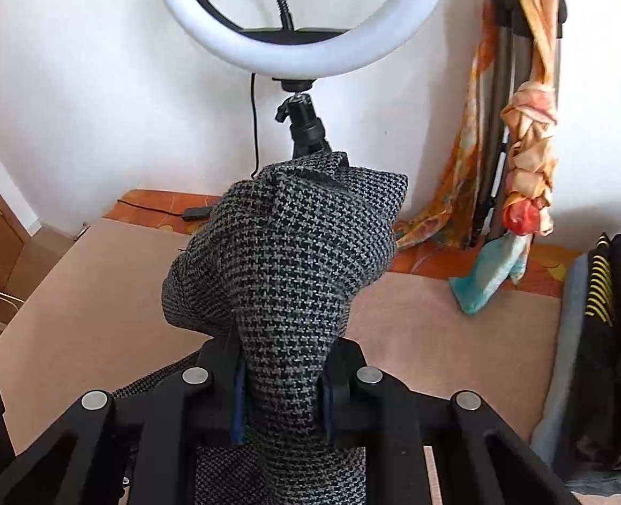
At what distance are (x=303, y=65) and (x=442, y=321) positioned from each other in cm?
27.2

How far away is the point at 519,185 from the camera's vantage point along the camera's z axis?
0.706 ft

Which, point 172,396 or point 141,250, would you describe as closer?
point 172,396

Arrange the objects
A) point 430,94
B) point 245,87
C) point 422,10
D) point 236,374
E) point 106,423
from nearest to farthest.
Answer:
point 106,423 → point 236,374 → point 422,10 → point 430,94 → point 245,87

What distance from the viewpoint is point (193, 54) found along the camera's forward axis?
34.5cm

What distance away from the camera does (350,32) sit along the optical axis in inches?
7.63

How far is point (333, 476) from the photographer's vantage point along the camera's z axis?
7.5 cm

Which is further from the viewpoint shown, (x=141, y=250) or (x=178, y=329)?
(x=141, y=250)

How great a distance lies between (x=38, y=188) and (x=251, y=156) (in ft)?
3.704

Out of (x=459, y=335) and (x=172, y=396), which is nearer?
(x=172, y=396)

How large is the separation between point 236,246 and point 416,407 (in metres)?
0.062

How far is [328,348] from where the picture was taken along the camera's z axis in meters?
0.084

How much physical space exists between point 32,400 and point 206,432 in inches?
17.83

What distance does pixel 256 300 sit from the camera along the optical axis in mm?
83

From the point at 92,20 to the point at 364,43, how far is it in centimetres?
43.5

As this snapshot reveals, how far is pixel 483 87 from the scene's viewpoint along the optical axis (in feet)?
0.766

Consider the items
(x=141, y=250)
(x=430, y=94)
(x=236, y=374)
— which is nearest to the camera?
(x=236, y=374)

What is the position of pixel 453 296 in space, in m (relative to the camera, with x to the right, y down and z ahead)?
(0.155, 0.049, 0.336)

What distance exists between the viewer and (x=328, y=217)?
0.290 feet

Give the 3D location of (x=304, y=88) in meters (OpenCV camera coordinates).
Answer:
(-0.003, -0.135, 0.251)

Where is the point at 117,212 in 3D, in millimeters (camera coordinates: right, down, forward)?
(-392, -78, 593)

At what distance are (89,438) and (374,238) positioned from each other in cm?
8.9

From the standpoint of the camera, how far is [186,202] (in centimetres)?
56.0
